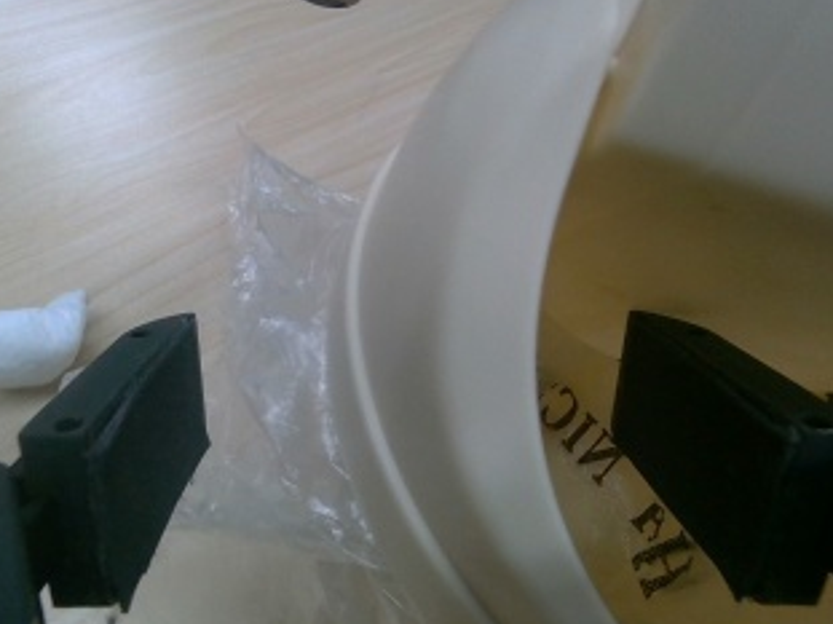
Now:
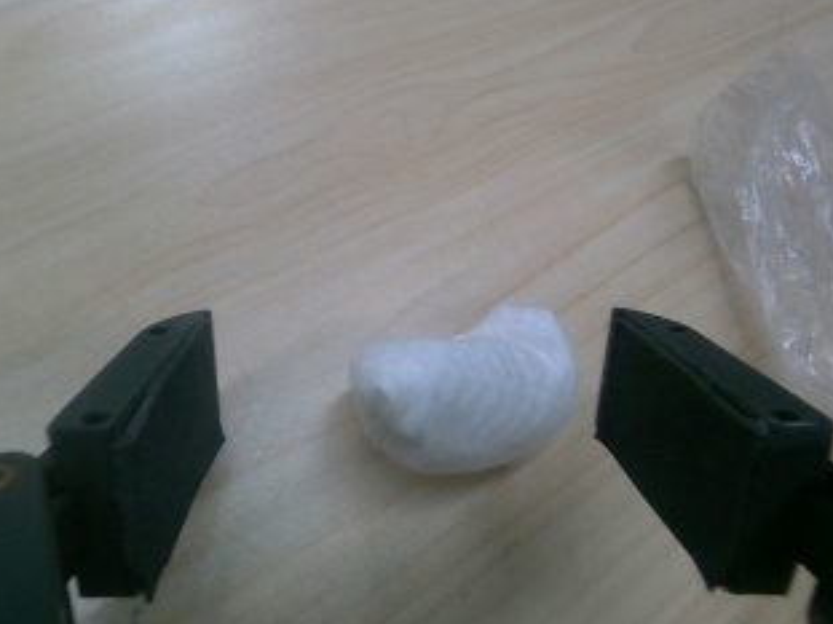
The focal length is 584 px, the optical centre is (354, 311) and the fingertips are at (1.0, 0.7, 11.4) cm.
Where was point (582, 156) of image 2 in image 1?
[182, 201]
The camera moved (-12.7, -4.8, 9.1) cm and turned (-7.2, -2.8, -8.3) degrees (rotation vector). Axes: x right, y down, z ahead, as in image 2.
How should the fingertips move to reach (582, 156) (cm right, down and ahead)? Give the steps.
Same point in image 1: (182, 201)
Lens distortion: small
Corrected for the turn = (182, 201) rotated by (7.2, 2.8, 8.3) degrees = (230, 102)
Parallax in x = 230 - 582 = -352 px
Pixels from centre = 230 - 354 = -124 px
Depth = (focal length * move right - pixels from centre * move ahead) / parallax = (584 * (-12.7) - (-124) * 9.1) / (-352) = (-7416.8 - (-1128.4)) / (-352) = -6288.4 / (-352) = 17.9 cm
Right of the camera = (x - centre x) * depth / focal length = (582 - 354) * 17.9 / 584 = 7.0 cm
Down from the camera = (y - centre y) * depth / focal length = (156 - 311) * 17.9 / 584 = -4.8 cm
Offset = (right, down, depth) - fingertips = (7.0, -4.8, 17.9) - (1.0, 0.7, 11.4) = (6.0, -5.5, 6.5) cm
Between the fingers? no
